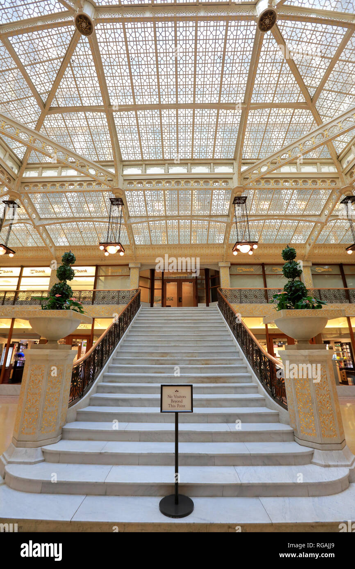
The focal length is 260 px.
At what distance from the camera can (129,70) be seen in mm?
8172

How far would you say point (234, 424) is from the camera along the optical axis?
371 cm

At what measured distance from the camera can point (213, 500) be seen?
2.46 m

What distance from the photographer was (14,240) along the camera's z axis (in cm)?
1370

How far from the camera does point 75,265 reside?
567 inches

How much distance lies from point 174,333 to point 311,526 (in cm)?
556

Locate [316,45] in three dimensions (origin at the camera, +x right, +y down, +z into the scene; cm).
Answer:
(408, -703, 750)

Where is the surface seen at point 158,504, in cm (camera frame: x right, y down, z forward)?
(-18, 206, 239)

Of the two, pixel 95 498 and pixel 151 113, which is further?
pixel 151 113

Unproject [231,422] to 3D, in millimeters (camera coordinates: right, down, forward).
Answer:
(808, 2067, 3824)

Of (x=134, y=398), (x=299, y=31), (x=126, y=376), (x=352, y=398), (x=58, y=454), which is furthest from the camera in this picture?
(x=352, y=398)

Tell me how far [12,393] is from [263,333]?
38.4 ft

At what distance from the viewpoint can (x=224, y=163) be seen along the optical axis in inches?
437

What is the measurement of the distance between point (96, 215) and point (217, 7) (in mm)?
8562

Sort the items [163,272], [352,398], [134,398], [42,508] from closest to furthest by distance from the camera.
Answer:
[42,508], [134,398], [352,398], [163,272]

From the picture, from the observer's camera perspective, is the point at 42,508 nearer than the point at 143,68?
Yes

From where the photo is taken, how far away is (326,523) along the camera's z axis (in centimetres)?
217

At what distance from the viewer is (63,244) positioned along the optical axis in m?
13.9

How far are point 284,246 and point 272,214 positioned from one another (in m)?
2.17

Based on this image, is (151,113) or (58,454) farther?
(151,113)

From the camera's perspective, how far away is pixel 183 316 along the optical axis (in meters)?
9.22

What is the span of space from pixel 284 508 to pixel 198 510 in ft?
2.61

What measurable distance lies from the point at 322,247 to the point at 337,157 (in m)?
4.73
